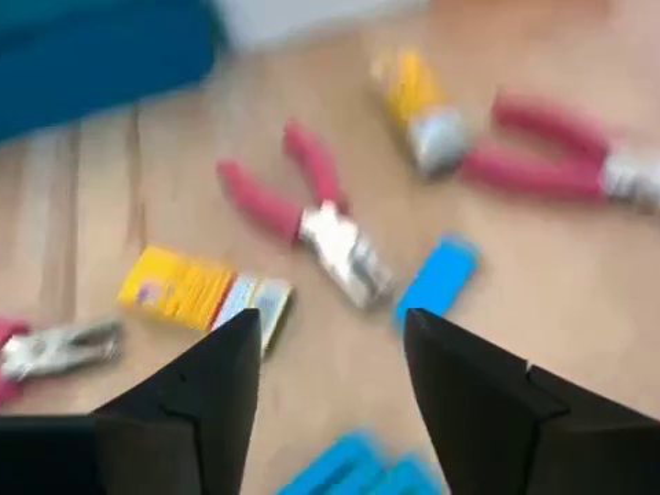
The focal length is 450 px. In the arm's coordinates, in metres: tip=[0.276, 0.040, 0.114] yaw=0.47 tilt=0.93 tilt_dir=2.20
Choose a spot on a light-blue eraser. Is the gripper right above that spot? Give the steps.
Light-blue eraser: at (450, 263)
Where the gripper would land: (364, 419)
Error right in the image ≈ 0.050 m
Error up in the image ≈ 0.074 m
Image right, in the arm's axes = (cos(yaw), sin(yaw)) = (cos(0.47), sin(0.47)) = (0.892, 0.453)
Image up, in the arm's axes = (-sin(yaw), cos(yaw)) = (-0.453, 0.892)
Move = error right · image right + error up · image up = 0.050 · (0.892, 0.453) + 0.074 · (-0.453, 0.892) = (0.011, 0.089) m
New position = tip + move = (0.276, 0.040) + (0.011, 0.089) = (0.287, 0.129) m
Distance to move = √(0.011² + 0.089²) = 0.090 m
Lined up (within 0.02 m)? 0.090 ≥ 0.02, so no
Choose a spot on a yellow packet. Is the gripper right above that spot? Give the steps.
Yellow packet: at (187, 290)
Where the gripper would land: (364, 419)
Error right in the image ≈ -0.091 m
Error up in the image ≈ 0.068 m
Image right, in the arm's axes = (cos(yaw), sin(yaw)) = (cos(0.47), sin(0.47)) = (0.892, 0.453)
Image up, in the arm's axes = (-sin(yaw), cos(yaw)) = (-0.453, 0.892)
Move = error right · image right + error up · image up = -0.091 · (0.892, 0.453) + 0.068 · (-0.453, 0.892) = (-0.112, 0.019) m
New position = tip + move = (0.276, 0.040) + (-0.112, 0.019) = (0.164, 0.059) m
Distance to move = √((-0.112)² + 0.019²) = 0.114 m
Lined up (within 0.02 m)? 0.114 ≥ 0.02, so no
